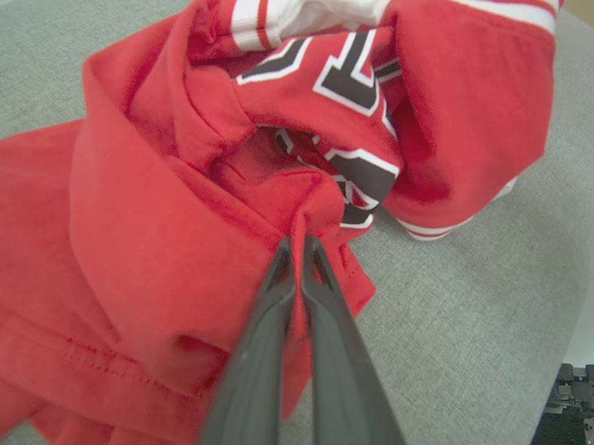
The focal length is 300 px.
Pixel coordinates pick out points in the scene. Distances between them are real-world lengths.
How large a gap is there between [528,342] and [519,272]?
0.037 m

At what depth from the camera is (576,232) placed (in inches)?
7.57

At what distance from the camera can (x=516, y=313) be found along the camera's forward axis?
16.0 centimetres

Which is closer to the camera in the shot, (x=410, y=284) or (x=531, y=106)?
(x=531, y=106)

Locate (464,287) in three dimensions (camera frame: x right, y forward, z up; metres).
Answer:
(0.087, 0.158, -0.034)

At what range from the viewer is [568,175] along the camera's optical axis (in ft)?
0.695

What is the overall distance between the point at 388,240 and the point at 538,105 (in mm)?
85

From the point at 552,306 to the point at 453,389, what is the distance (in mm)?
85

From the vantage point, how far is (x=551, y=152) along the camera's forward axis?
0.717 ft

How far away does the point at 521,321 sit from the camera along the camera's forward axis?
0.159m

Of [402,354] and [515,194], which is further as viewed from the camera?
[515,194]

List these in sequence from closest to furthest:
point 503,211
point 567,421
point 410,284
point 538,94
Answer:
1. point 538,94
2. point 410,284
3. point 503,211
4. point 567,421

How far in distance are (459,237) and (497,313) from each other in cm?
4.3

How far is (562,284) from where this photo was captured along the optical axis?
0.176 metres

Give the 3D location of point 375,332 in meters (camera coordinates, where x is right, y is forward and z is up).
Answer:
(0.035, 0.138, -0.050)

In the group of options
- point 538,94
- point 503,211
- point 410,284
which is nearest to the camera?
point 538,94

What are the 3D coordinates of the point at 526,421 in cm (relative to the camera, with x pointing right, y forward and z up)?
(11.1, 14.4, -9.7)

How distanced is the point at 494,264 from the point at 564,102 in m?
0.192

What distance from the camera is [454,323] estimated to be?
0.148m

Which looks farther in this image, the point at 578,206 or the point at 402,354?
the point at 578,206

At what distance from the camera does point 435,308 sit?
149 mm

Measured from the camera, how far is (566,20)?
327mm
